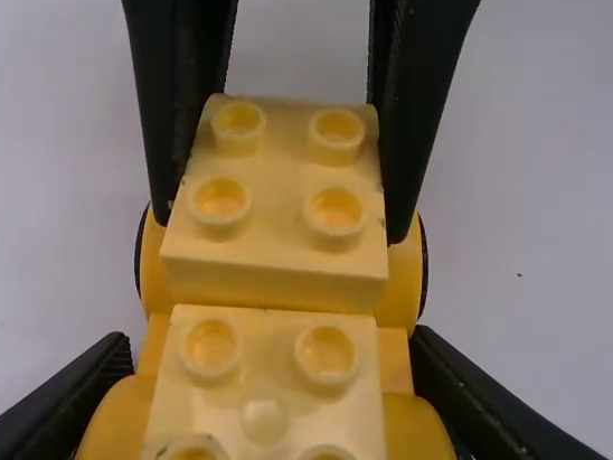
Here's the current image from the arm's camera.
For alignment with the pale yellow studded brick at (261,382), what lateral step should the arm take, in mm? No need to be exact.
1 mm to the left
